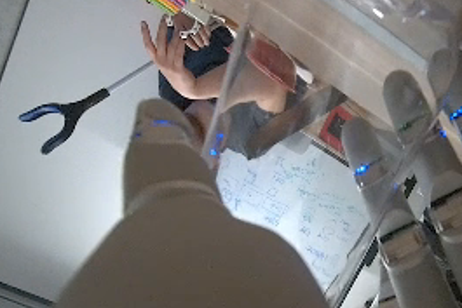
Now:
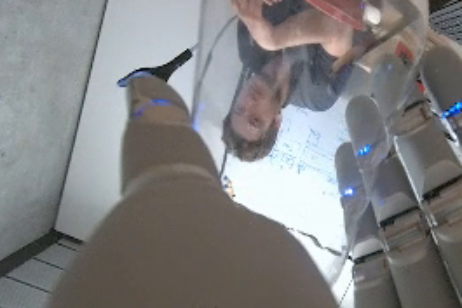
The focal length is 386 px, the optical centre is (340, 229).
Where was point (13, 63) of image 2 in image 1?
out of view
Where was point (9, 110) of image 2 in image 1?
out of view
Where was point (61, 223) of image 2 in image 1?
out of view
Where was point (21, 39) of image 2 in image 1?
out of view
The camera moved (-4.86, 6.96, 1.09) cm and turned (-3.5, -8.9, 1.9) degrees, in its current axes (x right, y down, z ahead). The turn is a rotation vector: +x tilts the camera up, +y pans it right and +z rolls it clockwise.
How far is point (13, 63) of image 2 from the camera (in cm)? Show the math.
In image 1: out of view, so can't triangulate
Estimated depth ≈ 151.0 cm
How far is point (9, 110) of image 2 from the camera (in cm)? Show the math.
In image 1: out of view, so can't triangulate
Estimated depth ≈ 158.6 cm
